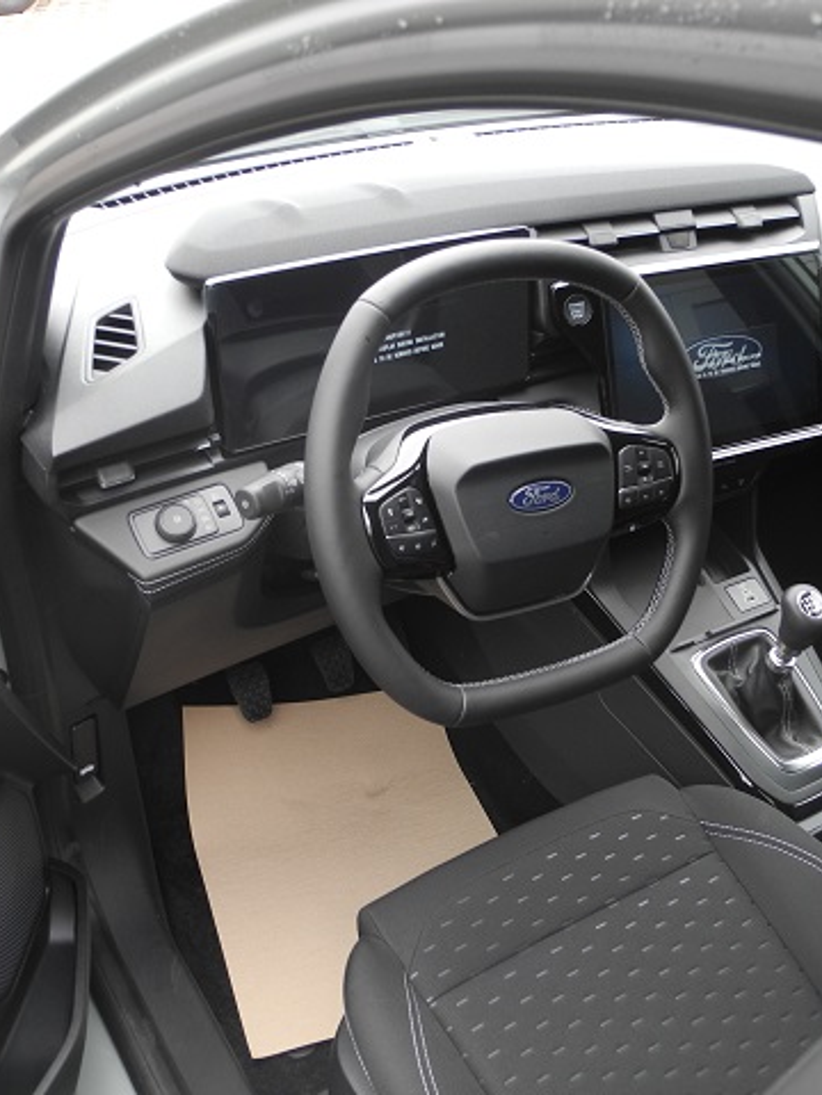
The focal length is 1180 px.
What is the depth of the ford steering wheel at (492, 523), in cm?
93.3
